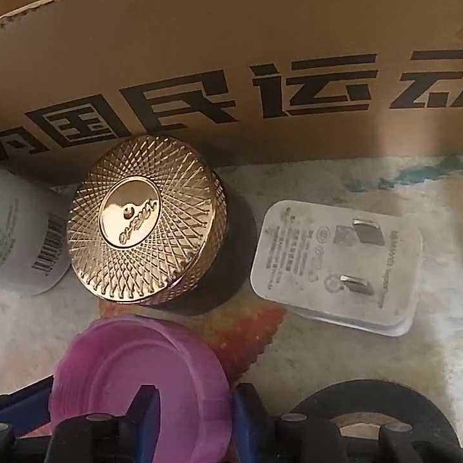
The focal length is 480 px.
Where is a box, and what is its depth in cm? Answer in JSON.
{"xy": [378, 0], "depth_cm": 7.5}
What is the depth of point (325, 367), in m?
0.151
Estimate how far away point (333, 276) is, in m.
0.111
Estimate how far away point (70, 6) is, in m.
0.085
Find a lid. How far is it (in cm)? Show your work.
Pixel: (146, 228)
Edge pixels: (142, 303), (153, 135)
Size in the image = sqrt((153 - 142)^2 + (303 - 135)^2) = 168 px
Real size: about 5.3 cm
Depth = focal length * real size / size in the image = 480 * 5.3 / 168 = 15.1 cm
